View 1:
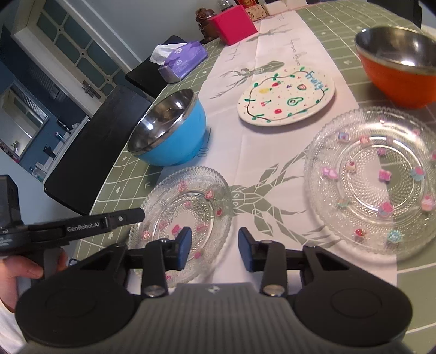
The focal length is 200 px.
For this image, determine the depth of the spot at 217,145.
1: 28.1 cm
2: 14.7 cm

1

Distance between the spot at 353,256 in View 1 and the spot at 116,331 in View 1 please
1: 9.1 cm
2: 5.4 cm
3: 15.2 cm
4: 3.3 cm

3

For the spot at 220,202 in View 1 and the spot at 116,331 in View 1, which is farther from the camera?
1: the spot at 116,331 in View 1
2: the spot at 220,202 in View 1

2

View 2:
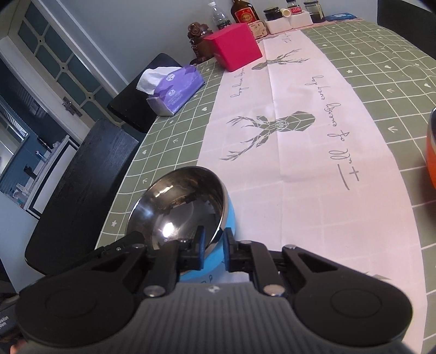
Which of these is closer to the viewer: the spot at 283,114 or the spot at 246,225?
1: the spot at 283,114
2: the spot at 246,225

2

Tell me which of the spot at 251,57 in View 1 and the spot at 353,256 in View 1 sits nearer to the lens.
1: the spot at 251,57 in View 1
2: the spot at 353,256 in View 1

2

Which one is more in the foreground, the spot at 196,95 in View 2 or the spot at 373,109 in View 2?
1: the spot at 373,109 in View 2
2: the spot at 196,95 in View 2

1

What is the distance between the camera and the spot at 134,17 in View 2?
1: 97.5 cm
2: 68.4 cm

2

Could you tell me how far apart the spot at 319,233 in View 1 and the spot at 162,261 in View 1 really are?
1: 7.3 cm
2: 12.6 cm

2

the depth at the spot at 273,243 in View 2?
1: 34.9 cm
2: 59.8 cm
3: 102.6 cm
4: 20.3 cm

4

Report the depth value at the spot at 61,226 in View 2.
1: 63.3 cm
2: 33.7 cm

2

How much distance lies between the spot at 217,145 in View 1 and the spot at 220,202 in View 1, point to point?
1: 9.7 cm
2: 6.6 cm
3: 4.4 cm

1

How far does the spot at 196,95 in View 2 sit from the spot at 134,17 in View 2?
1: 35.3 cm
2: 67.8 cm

2

